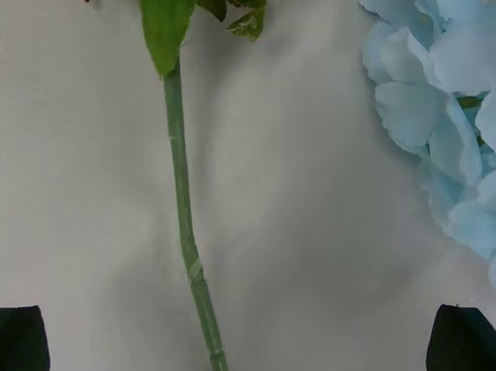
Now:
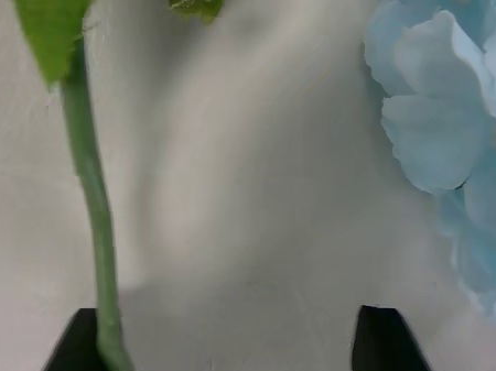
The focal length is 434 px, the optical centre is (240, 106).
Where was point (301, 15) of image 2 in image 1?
[316, 35]
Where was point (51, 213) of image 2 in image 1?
[147, 167]
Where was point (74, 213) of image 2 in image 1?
[162, 167]
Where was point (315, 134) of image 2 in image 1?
[327, 118]
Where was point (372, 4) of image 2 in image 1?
[366, 27]
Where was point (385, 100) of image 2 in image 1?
[376, 88]
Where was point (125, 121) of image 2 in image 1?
[196, 106]
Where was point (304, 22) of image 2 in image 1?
[319, 39]
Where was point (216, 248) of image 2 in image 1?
[258, 197]
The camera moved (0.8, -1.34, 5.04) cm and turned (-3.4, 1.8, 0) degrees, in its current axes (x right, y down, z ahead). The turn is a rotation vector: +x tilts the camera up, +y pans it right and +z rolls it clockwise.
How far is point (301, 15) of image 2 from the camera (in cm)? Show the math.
In image 1: (316, 35)
Lens distortion: small
Corrected for the turn = (316, 35) rotated by (3.4, -1.8, 0) degrees = (303, 9)
Parallax in y = 9 - 15 = -6 px, too small to triangulate
Depth by eye: about 12.0 cm
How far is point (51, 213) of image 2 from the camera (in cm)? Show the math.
In image 1: (147, 167)
Lens distortion: small
Corrected for the turn = (147, 167) rotated by (3.4, -1.8, 0) degrees = (133, 141)
Parallax in x = 133 - 51 = 82 px
Pixels from centre = 133 - 240 = -107 px
Depth = (focal length * move right - pixels from centre * move ahead) / parallax = (434 * 0.8 - (-107) * 5.04) / 82 = (347.2 - (-539.28)) / 82 = 886.48 / 82 = 10.8 cm
